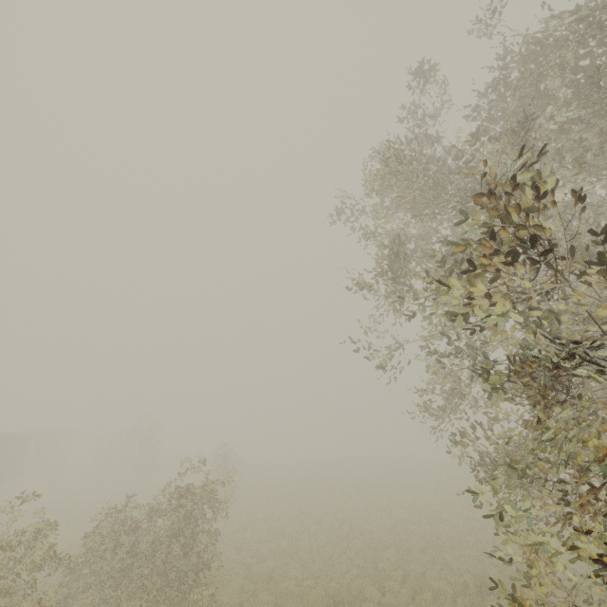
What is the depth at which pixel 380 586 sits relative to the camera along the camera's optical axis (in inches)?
448

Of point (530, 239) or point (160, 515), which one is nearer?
point (530, 239)

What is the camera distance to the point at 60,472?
3238cm

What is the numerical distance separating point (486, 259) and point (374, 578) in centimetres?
1442

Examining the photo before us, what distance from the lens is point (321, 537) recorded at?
15.7 metres

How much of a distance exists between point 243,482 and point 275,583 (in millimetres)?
21164

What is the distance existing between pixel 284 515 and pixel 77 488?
76.0 ft

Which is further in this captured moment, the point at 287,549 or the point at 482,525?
the point at 482,525

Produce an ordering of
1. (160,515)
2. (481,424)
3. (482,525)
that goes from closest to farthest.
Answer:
(481,424), (160,515), (482,525)

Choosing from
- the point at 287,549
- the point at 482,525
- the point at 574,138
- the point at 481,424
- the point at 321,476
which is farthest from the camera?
the point at 321,476

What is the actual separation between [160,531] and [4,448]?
23.7 metres

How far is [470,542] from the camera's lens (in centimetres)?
1455

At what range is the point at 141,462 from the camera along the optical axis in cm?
3425

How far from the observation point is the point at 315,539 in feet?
51.5

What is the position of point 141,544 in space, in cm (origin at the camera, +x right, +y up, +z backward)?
(-522, -780, -980)

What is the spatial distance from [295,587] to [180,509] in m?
5.25

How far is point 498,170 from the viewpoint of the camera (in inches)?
180

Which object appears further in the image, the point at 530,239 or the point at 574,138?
the point at 574,138

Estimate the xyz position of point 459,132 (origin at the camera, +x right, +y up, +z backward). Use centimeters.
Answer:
(392, 430, -762)
